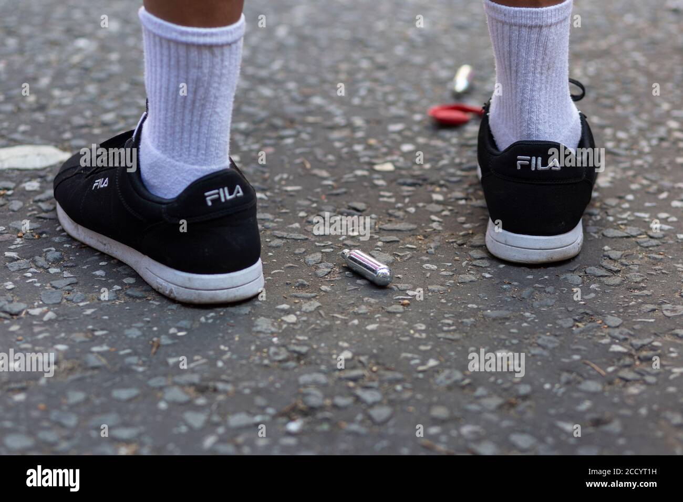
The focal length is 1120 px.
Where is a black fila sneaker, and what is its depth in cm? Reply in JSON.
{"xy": [164, 228], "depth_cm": 94.5}
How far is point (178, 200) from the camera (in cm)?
93.1
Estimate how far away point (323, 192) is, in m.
1.20
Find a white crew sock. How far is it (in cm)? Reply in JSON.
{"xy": [192, 114], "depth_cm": 92.9}
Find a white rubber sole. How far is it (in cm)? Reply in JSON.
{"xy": [171, 276], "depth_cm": 95.3}
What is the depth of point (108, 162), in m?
1.02
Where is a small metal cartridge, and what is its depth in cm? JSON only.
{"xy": [368, 267], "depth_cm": 100.1}
